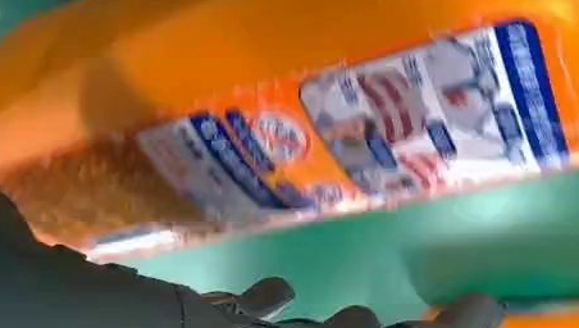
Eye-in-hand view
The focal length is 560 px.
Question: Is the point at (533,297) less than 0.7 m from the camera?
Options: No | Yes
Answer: Yes

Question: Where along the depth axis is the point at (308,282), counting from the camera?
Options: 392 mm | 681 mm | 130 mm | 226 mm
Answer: 392 mm

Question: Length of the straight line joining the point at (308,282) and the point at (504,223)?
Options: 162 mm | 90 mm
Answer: 162 mm

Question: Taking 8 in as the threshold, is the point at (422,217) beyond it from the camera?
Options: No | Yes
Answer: Yes

